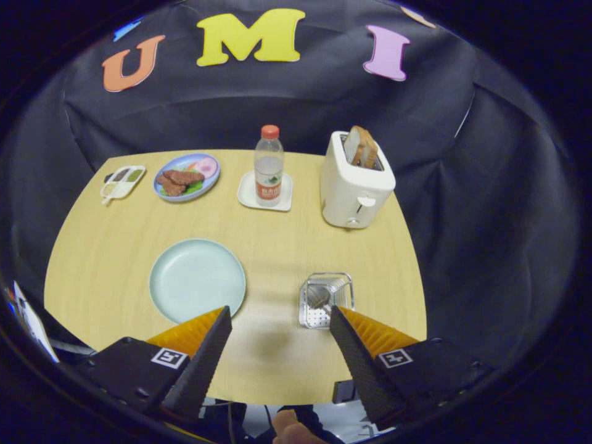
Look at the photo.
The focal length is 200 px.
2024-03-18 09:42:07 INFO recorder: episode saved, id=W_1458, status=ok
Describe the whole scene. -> A two-jawed gripper points toward a light wooden table holding a pale round plate, a white toaster with bread, a bottle on a small white tray, a plate of food, a small sectioned dish and a metal basket. Dark fabric hangs behind the table, with colourful letters attached to it.
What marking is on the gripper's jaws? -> Square black-and-white markers
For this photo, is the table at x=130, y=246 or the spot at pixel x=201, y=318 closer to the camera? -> That's the spot at pixel x=201, y=318.
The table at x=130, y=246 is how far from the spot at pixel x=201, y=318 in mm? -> Close to 423 millimeters.
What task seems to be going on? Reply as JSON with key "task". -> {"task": "preparing or serving a meal"}
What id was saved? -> The saved episode id is W_1458.
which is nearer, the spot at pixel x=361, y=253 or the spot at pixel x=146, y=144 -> The spot at pixel x=361, y=253 is nearer the lens.
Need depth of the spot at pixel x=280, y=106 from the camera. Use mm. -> The camera is 571 millimeters from the spot at pixel x=280, y=106.
